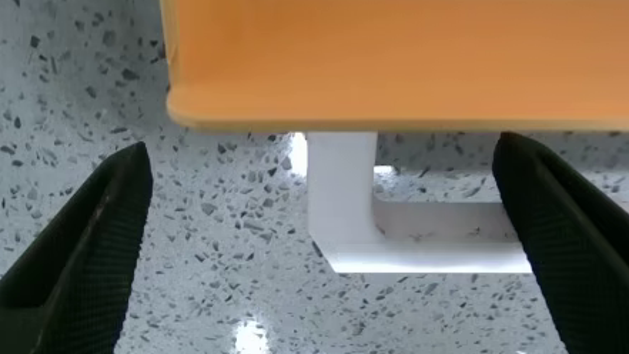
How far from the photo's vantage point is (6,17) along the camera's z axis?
11.4 cm

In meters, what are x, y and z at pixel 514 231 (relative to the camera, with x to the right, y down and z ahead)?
(0.047, 0.013, 0.112)

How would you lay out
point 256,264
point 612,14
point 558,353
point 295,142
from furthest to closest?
1. point 558,353
2. point 256,264
3. point 295,142
4. point 612,14

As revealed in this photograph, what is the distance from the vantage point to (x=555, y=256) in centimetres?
9.4

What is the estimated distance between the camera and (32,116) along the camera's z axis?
128mm

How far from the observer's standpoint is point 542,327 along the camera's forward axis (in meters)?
0.180

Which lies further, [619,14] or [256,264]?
[256,264]

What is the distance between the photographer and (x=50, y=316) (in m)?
0.068

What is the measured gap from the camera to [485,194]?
0.486 ft

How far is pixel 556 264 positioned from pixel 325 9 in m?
0.075

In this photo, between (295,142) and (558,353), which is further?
(558,353)

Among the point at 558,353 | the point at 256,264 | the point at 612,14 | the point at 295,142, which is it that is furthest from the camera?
the point at 558,353

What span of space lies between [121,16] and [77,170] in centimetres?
5.1

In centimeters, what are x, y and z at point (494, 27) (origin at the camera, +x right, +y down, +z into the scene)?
(3.9, -3.2, 10.2)

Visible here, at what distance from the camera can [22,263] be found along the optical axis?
7.6cm

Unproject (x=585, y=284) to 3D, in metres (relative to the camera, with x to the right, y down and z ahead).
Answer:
(0.047, 0.019, 0.083)

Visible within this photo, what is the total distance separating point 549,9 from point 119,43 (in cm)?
10.7

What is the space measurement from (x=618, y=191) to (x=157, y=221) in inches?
5.78

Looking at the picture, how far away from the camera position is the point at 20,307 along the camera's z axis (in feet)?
0.232

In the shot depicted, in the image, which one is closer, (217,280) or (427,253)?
(427,253)

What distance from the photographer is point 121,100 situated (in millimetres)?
127

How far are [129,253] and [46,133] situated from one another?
5.7cm

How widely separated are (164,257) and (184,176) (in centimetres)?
3.4
